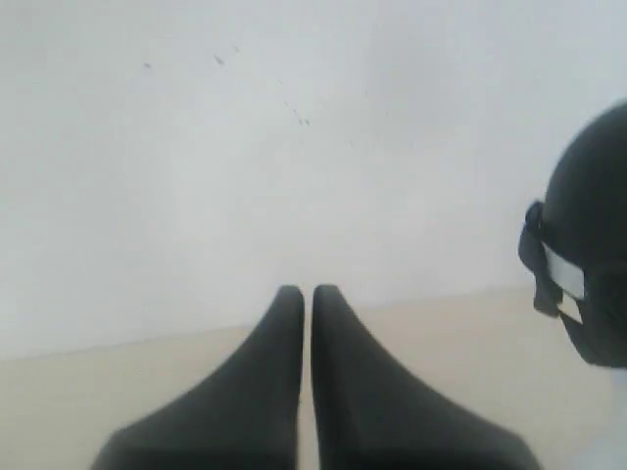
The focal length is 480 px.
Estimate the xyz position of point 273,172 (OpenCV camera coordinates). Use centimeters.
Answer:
(-5.8, -6.1, 71.9)

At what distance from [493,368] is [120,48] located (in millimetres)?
653

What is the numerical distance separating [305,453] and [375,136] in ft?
1.414

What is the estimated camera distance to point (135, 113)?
0.667 m

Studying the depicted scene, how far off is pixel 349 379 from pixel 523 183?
30.05 inches

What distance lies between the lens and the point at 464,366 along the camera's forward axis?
667 millimetres

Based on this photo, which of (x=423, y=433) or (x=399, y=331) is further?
(x=399, y=331)

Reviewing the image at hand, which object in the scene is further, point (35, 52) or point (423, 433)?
point (35, 52)

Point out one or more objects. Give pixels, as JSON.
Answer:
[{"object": "helmet", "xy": [593, 225]}]

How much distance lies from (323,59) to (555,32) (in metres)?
0.321

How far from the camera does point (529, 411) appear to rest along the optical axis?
0.582m

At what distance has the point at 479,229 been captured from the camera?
787mm

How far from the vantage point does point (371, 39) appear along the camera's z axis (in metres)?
0.655

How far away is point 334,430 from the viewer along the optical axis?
0.215ft

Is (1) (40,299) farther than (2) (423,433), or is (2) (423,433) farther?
(1) (40,299)

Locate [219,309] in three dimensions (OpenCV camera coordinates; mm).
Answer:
(-154, 161, 804)

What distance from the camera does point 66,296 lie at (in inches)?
30.13

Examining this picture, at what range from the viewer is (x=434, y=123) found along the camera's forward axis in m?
0.708
